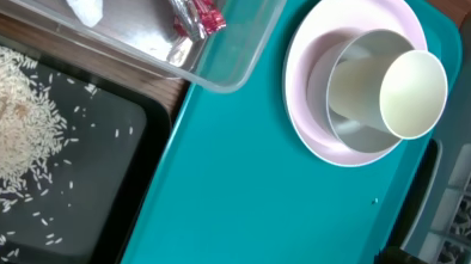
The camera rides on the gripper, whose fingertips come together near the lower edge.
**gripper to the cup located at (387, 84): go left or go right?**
Right

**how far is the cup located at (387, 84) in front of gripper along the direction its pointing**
9.0 inches

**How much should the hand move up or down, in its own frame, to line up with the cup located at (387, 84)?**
Down: 1.5 inches

